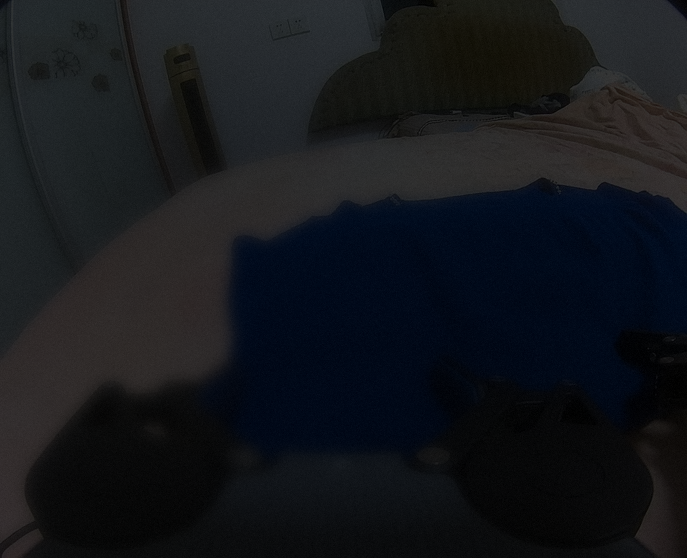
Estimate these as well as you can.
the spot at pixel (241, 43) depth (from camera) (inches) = 42.4
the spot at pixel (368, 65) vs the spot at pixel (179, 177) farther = spot at pixel (179, 177)
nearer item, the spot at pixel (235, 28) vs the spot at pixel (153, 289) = spot at pixel (153, 289)
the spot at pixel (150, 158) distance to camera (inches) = 48.3
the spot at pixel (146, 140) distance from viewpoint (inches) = 46.6
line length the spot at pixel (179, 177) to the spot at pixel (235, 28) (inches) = 30.7
